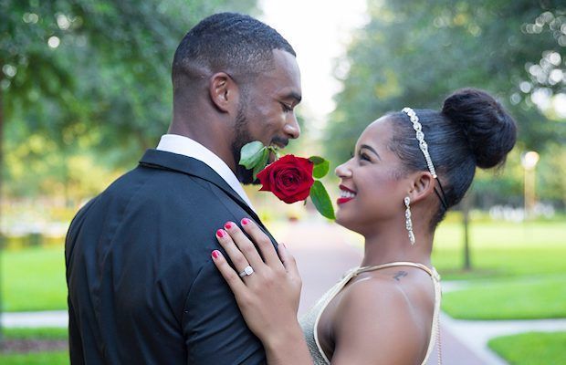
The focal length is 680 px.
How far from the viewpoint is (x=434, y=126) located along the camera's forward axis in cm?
290

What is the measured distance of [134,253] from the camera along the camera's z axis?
1.79 meters

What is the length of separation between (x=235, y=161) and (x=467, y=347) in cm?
807

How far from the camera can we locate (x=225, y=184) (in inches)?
76.9

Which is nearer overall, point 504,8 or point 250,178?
point 250,178

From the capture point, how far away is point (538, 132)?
15844 millimetres

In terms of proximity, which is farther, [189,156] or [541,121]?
[541,121]

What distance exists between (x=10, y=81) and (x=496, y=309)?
8862mm

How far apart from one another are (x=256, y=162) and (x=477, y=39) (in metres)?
9.93

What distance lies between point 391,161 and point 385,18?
75.1 ft

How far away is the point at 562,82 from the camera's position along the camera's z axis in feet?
32.3

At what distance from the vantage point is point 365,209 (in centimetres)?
279

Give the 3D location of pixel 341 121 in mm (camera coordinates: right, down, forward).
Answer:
(2320, -2392, 26625)

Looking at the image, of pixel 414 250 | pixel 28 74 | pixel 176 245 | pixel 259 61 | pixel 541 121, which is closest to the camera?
pixel 176 245

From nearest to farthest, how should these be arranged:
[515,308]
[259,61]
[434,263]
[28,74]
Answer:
[259,61] → [28,74] → [515,308] → [434,263]

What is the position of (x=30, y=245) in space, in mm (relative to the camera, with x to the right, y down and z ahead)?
(-11806, 2925, 31609)

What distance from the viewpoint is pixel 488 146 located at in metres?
2.89

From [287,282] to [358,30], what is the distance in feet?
84.2

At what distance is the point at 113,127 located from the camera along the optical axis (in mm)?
17297

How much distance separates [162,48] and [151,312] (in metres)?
6.26

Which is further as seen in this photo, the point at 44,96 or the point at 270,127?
the point at 44,96

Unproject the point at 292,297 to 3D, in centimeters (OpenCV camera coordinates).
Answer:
(3, 32, 190)

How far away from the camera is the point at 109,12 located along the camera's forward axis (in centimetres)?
706
